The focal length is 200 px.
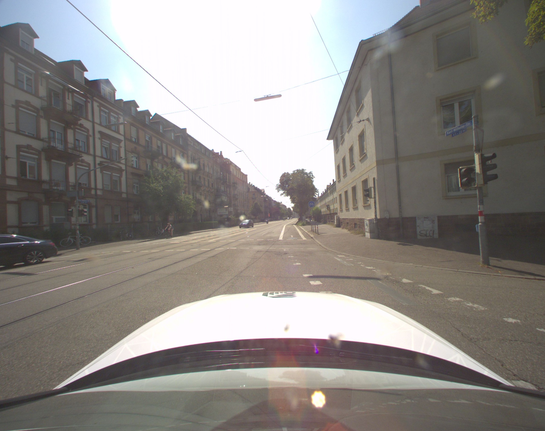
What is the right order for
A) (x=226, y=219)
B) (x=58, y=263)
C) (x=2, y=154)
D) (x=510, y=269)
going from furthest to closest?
(x=226, y=219) > (x=2, y=154) > (x=58, y=263) > (x=510, y=269)

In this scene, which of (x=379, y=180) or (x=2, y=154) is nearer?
(x=379, y=180)

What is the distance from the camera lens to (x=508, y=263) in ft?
18.3

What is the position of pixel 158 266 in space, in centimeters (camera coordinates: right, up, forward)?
(-437, -191, 756)

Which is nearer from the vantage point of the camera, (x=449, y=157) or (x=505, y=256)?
(x=505, y=256)

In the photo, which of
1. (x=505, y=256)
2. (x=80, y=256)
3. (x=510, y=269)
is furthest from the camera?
(x=80, y=256)

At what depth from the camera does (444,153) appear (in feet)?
31.3

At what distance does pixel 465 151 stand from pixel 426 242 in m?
4.48

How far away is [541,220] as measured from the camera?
8.03 meters

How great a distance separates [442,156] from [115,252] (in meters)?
18.1

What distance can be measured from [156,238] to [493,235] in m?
25.0

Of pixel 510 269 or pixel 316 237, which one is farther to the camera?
pixel 316 237

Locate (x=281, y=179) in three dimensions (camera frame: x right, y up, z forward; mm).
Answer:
(1162, 8140, 48776)

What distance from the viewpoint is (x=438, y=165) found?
31.6ft

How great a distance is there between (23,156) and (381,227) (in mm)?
27117

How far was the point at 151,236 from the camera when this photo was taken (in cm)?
2334

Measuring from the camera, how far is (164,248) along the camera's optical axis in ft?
42.9

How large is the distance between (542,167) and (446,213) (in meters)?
3.43

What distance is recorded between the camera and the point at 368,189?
10.9 m

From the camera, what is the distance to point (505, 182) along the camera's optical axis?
8.56 m

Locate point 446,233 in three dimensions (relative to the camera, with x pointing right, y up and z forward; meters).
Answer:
(7.96, -0.88, 9.53)

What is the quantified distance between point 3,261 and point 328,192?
69.3 m

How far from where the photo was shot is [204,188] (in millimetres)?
47774
